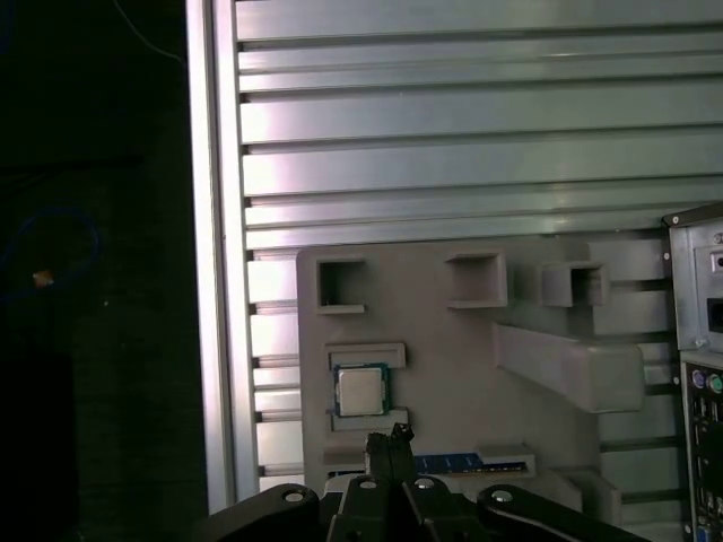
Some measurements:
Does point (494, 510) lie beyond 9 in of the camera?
No
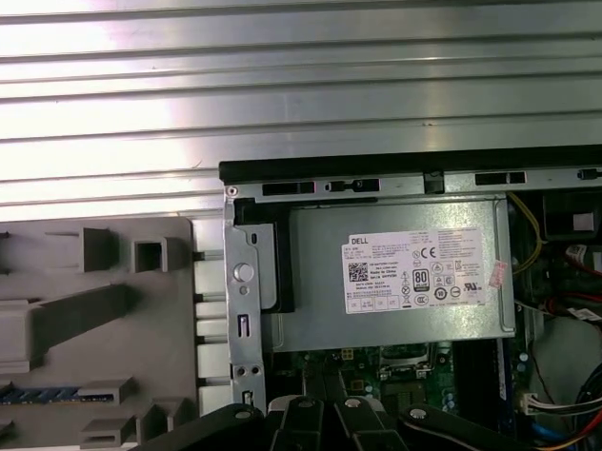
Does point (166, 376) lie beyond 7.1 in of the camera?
Yes
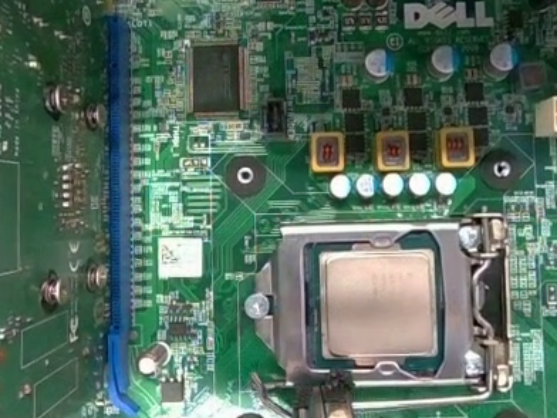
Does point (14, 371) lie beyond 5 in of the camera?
No
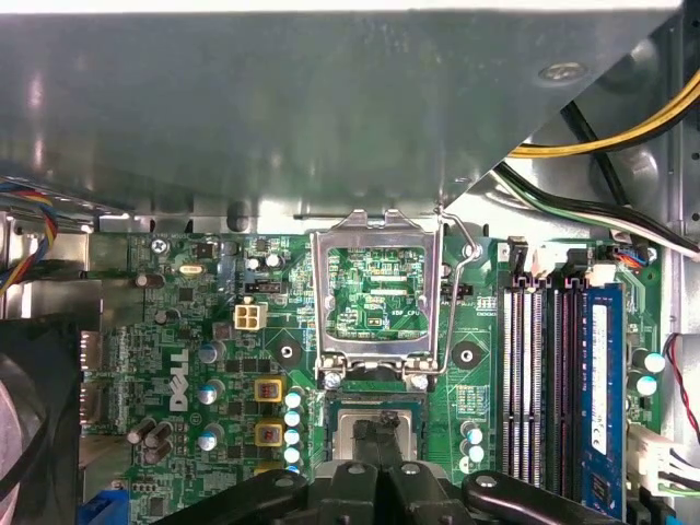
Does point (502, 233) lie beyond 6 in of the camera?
Yes
